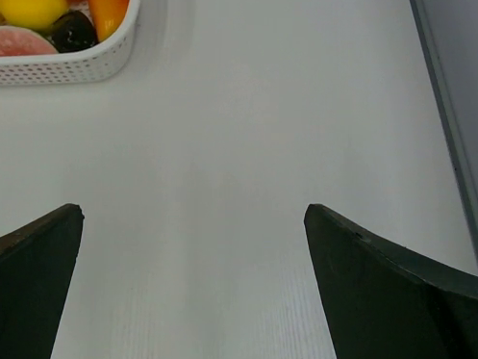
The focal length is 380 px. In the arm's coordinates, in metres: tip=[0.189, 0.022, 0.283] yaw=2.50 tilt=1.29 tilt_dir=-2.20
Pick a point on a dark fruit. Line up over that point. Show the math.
Dark fruit: pixel (72, 33)
Spot straight below the gripper: (208, 282)
Error right in the image ≈ -0.165 m
Error up in the image ≈ 0.291 m
Image right, in the arm's axes = (cos(yaw), sin(yaw)) = (cos(2.50), sin(2.50)) = (-0.801, 0.598)
Image up, in the arm's axes = (-sin(yaw), cos(yaw)) = (-0.598, -0.801)
Move = error right · image right + error up · image up = -0.165 · (-0.801, 0.598) + 0.291 · (-0.598, -0.801) = (-0.042, -0.332) m
Target = tip + move = (0.189, 0.022) + (-0.042, -0.332) = (0.147, -0.310) m
Distance to move = √((-0.042)² + (-0.332)²) = 0.335 m
Lined up to begin with (within 0.02 m)? 0.335 ≥ 0.02, so no
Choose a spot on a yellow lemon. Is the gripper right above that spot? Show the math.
Yellow lemon: pixel (32, 4)
Spot straight below the gripper: (208, 282)
Error right in the image ≈ -0.221 m
Error up in the image ≈ 0.332 m
Image right, in the arm's axes = (cos(yaw), sin(yaw)) = (cos(2.50), sin(2.50)) = (-0.801, 0.598)
Image up, in the arm's axes = (-sin(yaw), cos(yaw)) = (-0.598, -0.801)
Move = error right · image right + error up · image up = -0.221 · (-0.801, 0.598) + 0.332 · (-0.598, -0.801) = (-0.022, -0.398) m
Target = tip + move = (0.189, 0.022) + (-0.022, -0.398) = (0.167, -0.376) m
Distance to move = √((-0.022)² + (-0.398)²) = 0.399 m
Lined up (within 0.02 m)? 0.399 ≥ 0.02, so no
